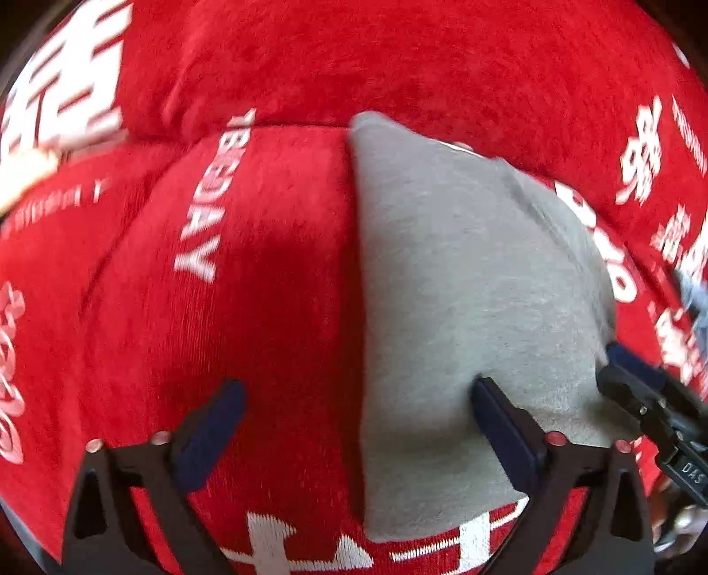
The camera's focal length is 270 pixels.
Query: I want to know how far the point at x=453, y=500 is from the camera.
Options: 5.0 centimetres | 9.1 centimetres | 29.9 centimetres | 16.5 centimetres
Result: 9.1 centimetres
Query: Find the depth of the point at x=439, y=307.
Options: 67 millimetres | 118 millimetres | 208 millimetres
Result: 118 millimetres
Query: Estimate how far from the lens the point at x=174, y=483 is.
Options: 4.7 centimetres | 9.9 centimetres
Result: 4.7 centimetres
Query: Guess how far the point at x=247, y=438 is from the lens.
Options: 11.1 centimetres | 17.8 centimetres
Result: 11.1 centimetres
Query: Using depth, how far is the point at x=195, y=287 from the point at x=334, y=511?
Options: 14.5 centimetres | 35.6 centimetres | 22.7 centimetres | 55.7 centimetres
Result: 14.5 centimetres
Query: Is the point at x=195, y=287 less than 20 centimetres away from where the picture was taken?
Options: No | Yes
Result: Yes
